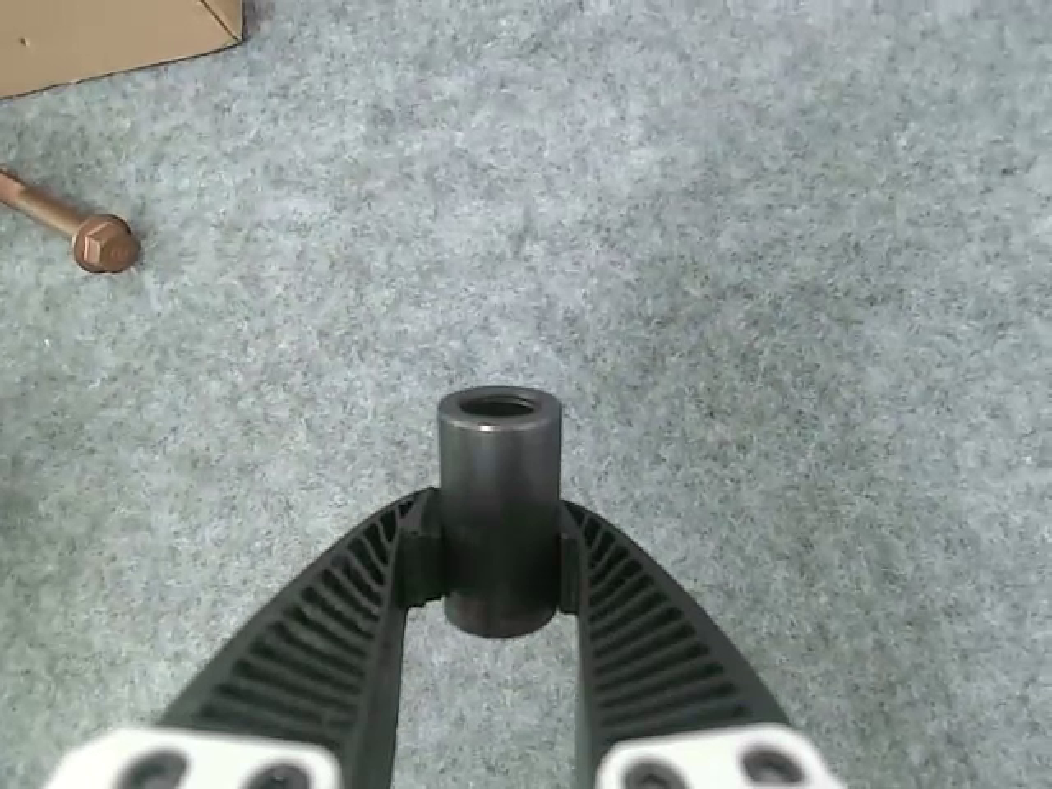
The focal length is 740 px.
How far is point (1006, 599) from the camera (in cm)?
19.8
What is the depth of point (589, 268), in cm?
23.2
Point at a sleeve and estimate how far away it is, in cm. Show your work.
Position in the image: (497, 477)
Edges: (499, 387), (499, 636)
Size in pixels = 636 − 387 = 249 px
True size ≈ 4.2 cm
Depth = focal length × true size ÷ size in pixels = 740 × 4.2 ÷ 249 = 12.5 cm
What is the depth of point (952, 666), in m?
0.197
